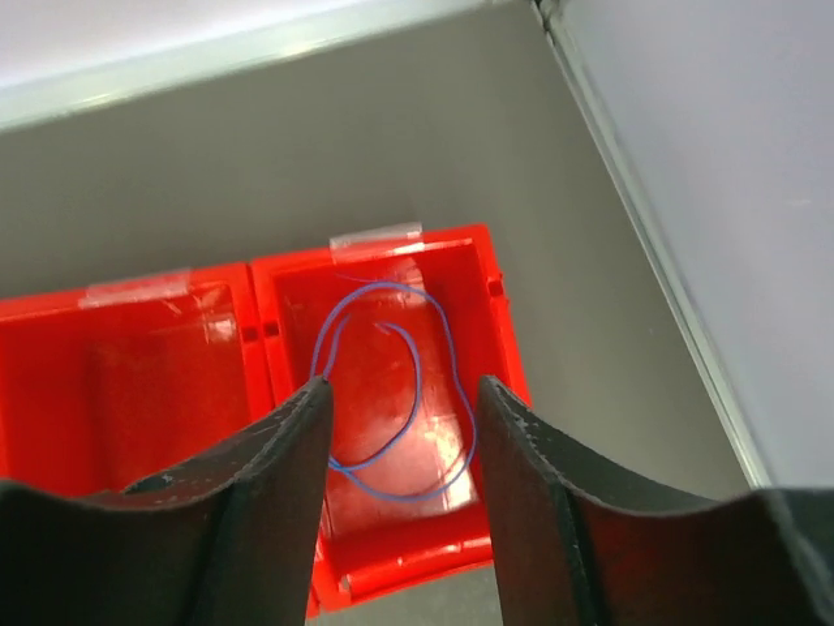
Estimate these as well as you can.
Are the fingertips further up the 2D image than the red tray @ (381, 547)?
yes
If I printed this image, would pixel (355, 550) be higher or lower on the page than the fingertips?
lower
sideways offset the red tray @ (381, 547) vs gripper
0.016 m left
